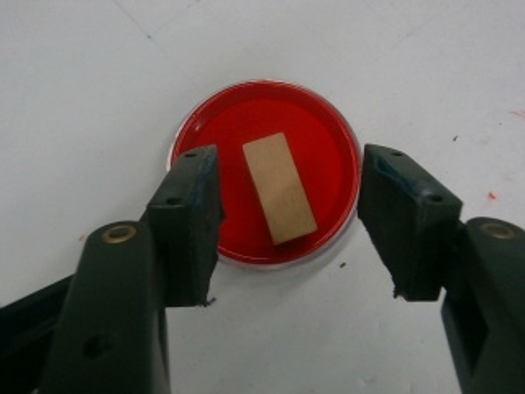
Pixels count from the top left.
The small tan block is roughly 14mm across.
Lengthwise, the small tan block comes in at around 34mm.
